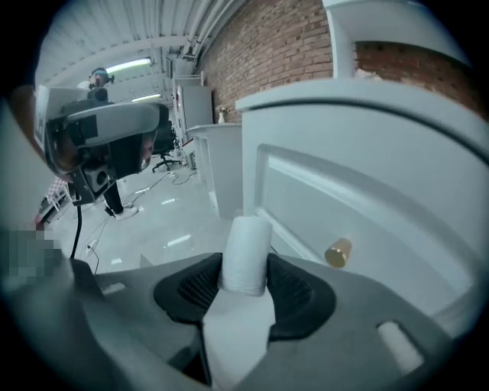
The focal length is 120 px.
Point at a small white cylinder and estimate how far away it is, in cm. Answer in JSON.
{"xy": [246, 256], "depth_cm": 9.7}
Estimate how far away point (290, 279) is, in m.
0.069
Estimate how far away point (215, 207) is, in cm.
110.1
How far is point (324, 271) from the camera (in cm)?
6.1
